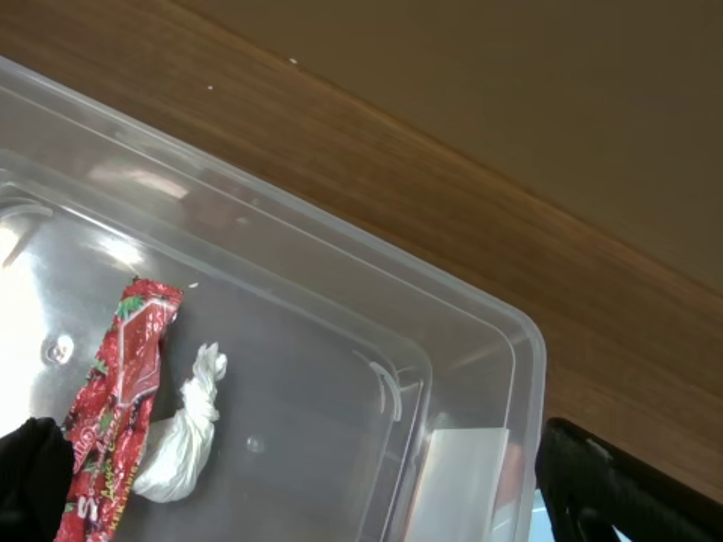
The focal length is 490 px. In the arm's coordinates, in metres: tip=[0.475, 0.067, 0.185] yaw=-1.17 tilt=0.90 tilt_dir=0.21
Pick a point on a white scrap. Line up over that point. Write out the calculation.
White scrap: at (184, 437)
Going straight down, the gripper lands at: (220, 475)
Offset right in the picture ≈ -0.021 m
Offset up in the picture ≈ 0.017 m
Picture right, in the arm's axes = (cos(yaw), sin(yaw)) = (cos(-1.17), sin(-1.17)) = (0.390, -0.921)
Picture up, in the arm's axes = (-sin(yaw), cos(yaw)) = (0.921, 0.390)
Move = offset right × picture right + offset up × picture up = -0.021 × (0.390, -0.921) + 0.017 × (0.921, 0.390) = (0.007, 0.026) m
New position = tip + move = (0.475, 0.067) + (0.007, 0.026) = (0.482, 0.093) m
Distance to move = √(0.007² + 0.026²) = 0.027 m
Lined up already (within 0.02 m)? 0.027 ≥ 0.02, so no
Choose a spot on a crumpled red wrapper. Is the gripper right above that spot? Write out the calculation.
Crumpled red wrapper: at (116, 399)
Going straight down, the gripper lands at: (220, 475)
Offset right in the picture ≈ -0.056 m
Offset up in the picture ≈ 0.032 m
Picture right, in the arm's axes = (cos(yaw), sin(yaw)) = (cos(-1.17), sin(-1.17)) = (0.390, -0.921)
Picture up, in the arm's axes = (-sin(yaw), cos(yaw)) = (0.921, 0.390)
Move = offset right × picture right + offset up × picture up = -0.056 × (0.390, -0.921) + 0.032 × (0.921, 0.390) = (0.008, 0.064) m
New position = tip + move = (0.475, 0.067) + (0.008, 0.064) = (0.483, 0.131) m
Distance to move = √(0.008² + 0.064²) = 0.064 m
Lined up (within 0.02 m)? 0.064 ≥ 0.02, so no
